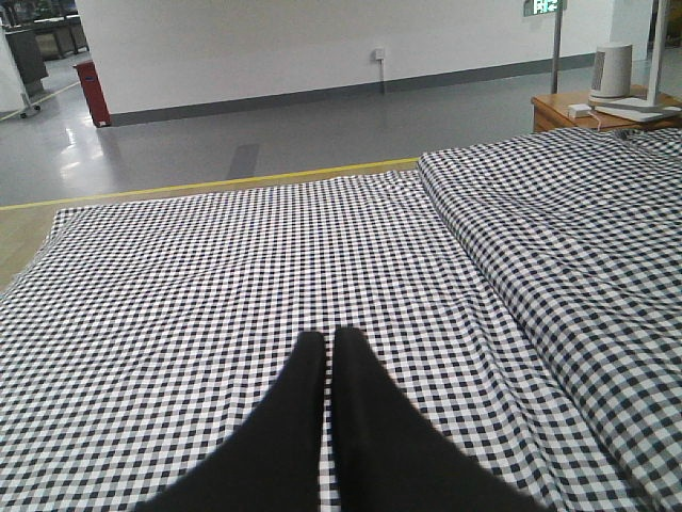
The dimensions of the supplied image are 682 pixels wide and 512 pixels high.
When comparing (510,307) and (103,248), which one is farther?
(103,248)

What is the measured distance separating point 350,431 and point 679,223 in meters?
0.986

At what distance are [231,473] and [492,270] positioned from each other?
90.0 centimetres

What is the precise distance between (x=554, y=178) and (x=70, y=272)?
1.093m

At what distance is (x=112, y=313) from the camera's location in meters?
1.020

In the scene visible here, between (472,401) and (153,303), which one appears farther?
(153,303)

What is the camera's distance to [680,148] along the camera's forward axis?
4.135 ft

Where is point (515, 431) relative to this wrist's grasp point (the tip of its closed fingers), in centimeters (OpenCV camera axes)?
(22.4, 20.8, 51.6)

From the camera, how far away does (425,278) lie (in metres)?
0.982

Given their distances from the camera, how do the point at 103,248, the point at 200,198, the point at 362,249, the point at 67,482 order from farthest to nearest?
the point at 200,198, the point at 103,248, the point at 362,249, the point at 67,482

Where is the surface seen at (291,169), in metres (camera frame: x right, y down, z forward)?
(-0.222, -0.392, 3.231)

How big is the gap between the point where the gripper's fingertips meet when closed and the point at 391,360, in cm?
69.7

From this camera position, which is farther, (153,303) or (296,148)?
(296,148)

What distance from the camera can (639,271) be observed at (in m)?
0.783

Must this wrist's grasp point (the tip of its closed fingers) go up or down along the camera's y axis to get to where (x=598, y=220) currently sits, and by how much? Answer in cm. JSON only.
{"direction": "up", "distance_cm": 5.3}

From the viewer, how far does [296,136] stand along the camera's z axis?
387.7 centimetres

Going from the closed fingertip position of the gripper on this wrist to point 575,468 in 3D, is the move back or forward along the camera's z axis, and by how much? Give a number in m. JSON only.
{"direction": "forward", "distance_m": 0.472}

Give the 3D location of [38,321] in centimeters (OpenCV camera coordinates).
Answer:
(-55.8, 17.1, 103.0)

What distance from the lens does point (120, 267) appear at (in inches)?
46.95

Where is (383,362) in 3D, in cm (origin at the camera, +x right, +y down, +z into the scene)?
(8.3, 19.3, 79.1)

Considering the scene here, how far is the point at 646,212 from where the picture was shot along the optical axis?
932mm

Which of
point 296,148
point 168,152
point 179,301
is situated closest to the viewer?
point 179,301

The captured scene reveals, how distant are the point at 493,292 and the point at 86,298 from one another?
0.798 m

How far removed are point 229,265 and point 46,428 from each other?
0.469 m

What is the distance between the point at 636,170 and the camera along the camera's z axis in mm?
1091

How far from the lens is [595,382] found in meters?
0.631

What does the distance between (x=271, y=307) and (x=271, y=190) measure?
0.613 meters
